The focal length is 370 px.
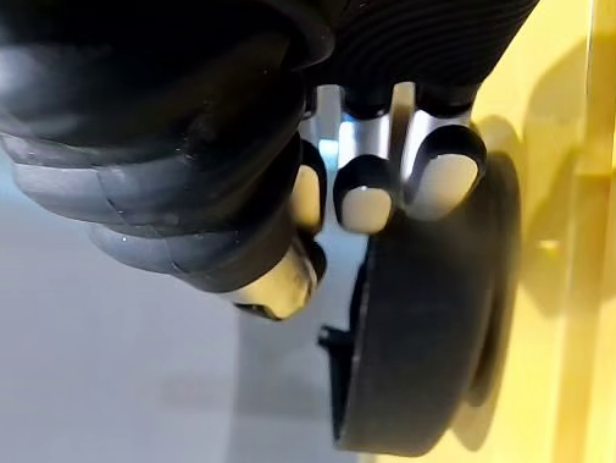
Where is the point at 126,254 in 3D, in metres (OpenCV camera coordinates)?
(-0.039, 0.005, 0.079)

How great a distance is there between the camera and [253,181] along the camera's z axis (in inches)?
2.85

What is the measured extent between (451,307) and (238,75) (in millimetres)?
157

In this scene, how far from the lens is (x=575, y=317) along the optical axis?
151 millimetres

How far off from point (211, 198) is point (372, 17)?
49mm

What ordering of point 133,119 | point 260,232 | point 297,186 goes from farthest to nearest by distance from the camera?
point 297,186, point 260,232, point 133,119

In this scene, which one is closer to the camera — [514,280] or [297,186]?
[297,186]

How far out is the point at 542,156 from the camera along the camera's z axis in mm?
181

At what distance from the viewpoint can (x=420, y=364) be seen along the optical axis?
17.5 centimetres

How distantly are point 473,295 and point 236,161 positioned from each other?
0.155 m

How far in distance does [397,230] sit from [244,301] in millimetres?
80

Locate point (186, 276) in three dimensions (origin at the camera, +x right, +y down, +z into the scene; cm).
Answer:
(-2.8, 1.1, 8.6)

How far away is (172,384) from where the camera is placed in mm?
618

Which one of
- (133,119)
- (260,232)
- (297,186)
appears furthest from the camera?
(297,186)

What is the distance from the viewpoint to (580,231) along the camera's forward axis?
152mm

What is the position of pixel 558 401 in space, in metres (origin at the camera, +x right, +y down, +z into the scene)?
(0.104, 0.071, 0.156)

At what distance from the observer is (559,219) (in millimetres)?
164

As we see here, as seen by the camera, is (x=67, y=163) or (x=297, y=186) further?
(x=297, y=186)

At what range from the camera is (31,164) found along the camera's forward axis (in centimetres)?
6.3

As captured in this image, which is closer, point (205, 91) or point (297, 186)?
point (205, 91)

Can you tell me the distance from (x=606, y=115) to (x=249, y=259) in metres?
0.154

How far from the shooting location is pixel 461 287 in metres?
0.175
